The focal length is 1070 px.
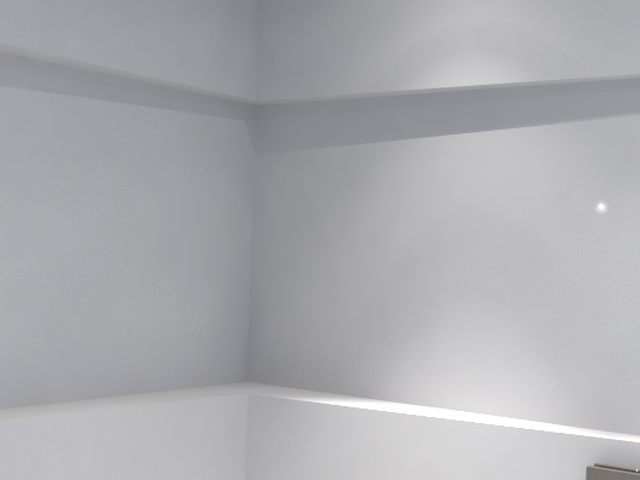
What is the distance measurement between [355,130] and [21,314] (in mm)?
1433

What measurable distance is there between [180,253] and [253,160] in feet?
1.86

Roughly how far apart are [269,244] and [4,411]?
137 cm

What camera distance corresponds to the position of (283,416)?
3838 mm

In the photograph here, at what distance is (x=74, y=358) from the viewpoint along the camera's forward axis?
11.5ft

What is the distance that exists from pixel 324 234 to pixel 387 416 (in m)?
0.78

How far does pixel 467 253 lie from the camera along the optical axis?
12.3ft

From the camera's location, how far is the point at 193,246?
398 centimetres

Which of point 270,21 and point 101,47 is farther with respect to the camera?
point 270,21

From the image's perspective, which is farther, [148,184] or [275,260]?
[275,260]

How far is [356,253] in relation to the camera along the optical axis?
3993 millimetres

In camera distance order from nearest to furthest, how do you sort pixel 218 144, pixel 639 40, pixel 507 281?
pixel 639 40, pixel 507 281, pixel 218 144

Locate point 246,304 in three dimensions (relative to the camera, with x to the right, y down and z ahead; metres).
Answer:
(-0.29, 0.26, 4.25)

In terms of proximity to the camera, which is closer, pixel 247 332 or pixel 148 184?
pixel 148 184

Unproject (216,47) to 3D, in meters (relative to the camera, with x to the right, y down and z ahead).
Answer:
(-0.38, -0.70, 3.92)

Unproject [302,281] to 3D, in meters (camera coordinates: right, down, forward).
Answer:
(-0.07, 0.16, 4.13)

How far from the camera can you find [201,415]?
3713 millimetres

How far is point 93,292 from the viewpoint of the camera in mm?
3561

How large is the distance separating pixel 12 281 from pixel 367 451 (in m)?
1.33

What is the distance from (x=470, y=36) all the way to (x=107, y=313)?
60.5 inches

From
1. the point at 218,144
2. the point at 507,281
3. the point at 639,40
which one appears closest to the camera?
the point at 639,40

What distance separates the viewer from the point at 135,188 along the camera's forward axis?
12.2 feet

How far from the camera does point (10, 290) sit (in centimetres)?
326
